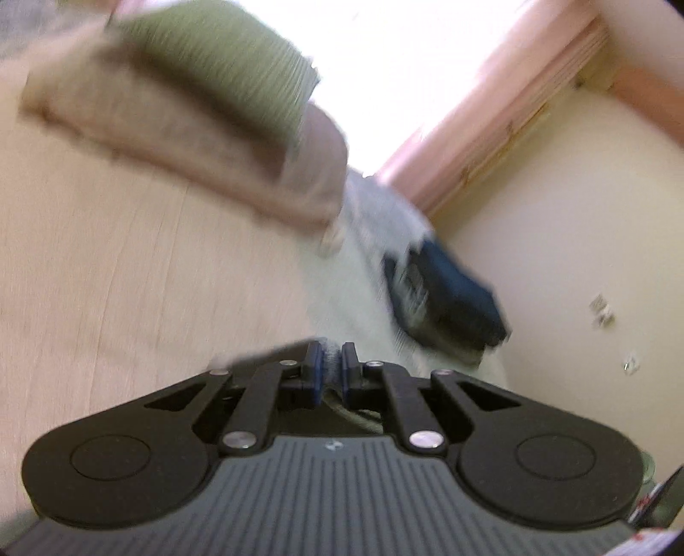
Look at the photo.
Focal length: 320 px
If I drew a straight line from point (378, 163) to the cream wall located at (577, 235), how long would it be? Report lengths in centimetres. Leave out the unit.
136.8
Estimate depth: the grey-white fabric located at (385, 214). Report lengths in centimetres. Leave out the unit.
119.9
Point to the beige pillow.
(171, 141)
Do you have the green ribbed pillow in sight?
Yes.
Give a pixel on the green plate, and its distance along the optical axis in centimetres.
Not found.
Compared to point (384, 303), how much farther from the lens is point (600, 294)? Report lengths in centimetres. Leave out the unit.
61.7
